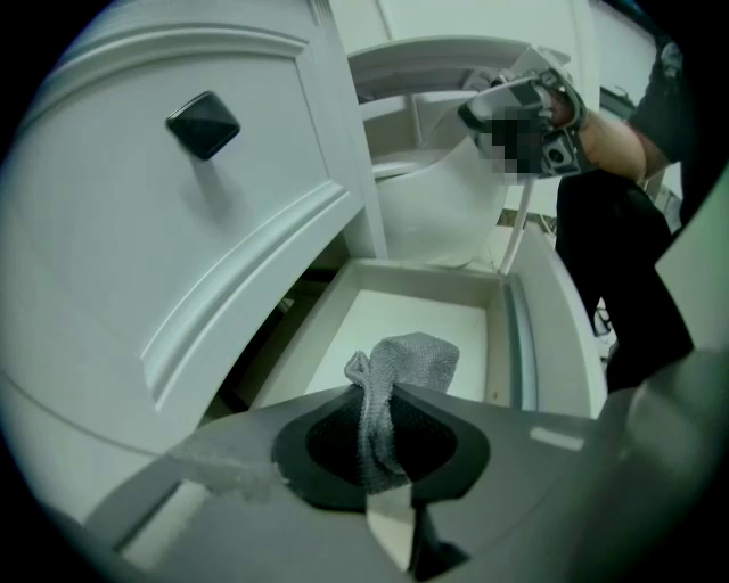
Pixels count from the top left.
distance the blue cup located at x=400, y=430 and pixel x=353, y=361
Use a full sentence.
This photo doesn't show any blue cup.
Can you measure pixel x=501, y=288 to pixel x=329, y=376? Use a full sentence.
The segment joining pixel x=501, y=288 and pixel x=329, y=376 has a length of 245 mm.
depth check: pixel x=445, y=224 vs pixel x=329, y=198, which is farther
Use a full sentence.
Between pixel x=445, y=224 and pixel x=329, y=198, the more distant from the lens is pixel x=445, y=224.
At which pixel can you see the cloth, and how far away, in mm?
x=400, y=364, 114 mm
